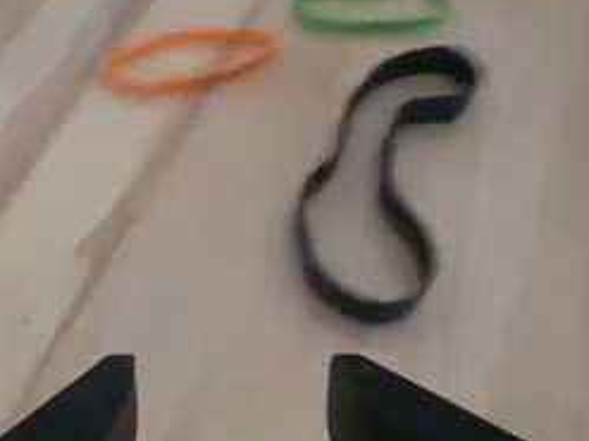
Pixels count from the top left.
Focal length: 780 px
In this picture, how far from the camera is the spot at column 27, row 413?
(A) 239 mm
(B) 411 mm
(A) 239 mm
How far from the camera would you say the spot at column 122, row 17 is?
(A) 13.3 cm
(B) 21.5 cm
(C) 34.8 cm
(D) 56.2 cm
(C) 34.8 cm
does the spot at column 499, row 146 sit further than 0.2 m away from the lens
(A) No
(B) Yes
(B) Yes
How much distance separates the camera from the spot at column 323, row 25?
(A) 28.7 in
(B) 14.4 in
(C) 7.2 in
(B) 14.4 in
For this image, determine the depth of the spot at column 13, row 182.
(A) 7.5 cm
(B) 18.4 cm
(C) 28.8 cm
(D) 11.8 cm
(C) 28.8 cm
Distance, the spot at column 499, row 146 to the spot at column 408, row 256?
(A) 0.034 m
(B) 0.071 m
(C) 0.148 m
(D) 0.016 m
(B) 0.071 m
